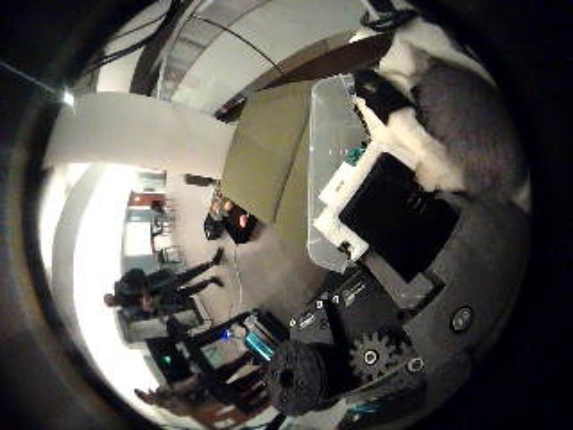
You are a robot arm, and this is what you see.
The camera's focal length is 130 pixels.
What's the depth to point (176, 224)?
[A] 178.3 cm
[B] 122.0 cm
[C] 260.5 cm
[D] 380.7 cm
D

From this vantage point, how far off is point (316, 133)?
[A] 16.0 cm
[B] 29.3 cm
B

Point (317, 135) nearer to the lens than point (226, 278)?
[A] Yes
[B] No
A

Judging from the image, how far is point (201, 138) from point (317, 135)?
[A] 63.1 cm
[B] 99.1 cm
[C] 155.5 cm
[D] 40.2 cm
B

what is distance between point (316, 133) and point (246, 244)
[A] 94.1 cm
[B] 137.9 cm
B

